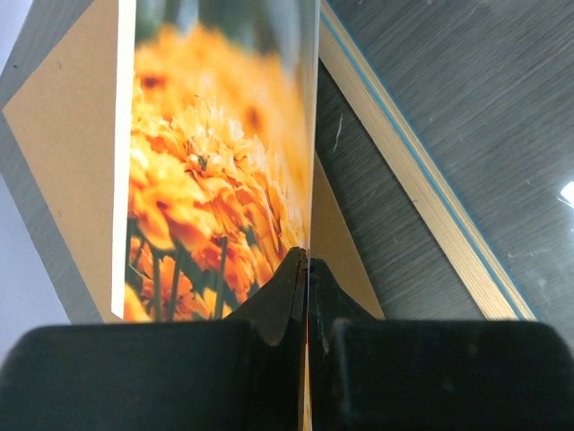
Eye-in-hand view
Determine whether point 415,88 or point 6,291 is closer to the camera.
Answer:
point 415,88
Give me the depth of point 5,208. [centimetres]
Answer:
59.1
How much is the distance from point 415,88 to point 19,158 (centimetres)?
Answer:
49.7
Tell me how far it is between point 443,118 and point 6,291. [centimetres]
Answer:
58.4
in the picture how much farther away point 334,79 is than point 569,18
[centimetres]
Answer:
5.6
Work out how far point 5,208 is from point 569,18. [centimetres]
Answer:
69.0
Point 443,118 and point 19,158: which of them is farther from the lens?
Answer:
point 19,158
